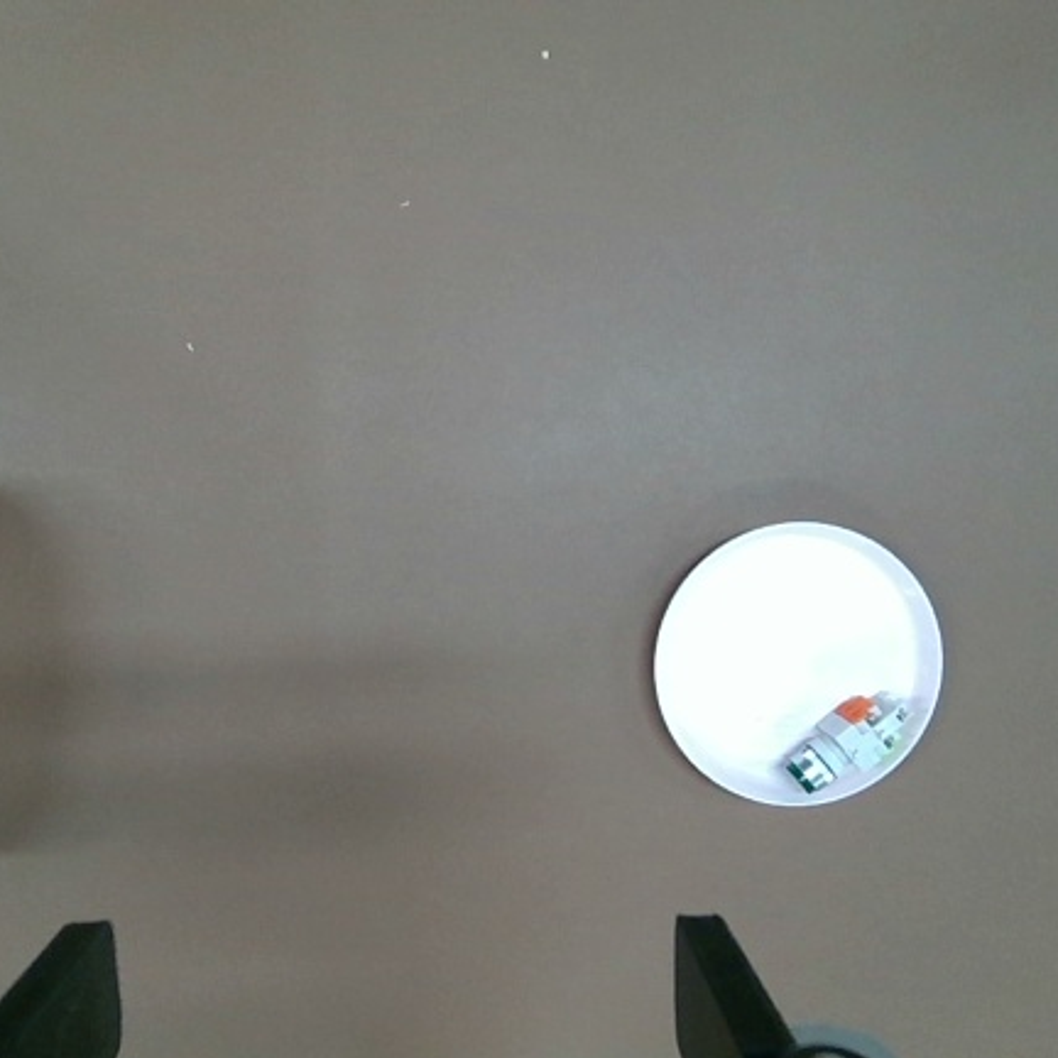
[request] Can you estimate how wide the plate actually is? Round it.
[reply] Approximately 18 cm.
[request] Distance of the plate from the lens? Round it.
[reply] The depth is 62 cm.
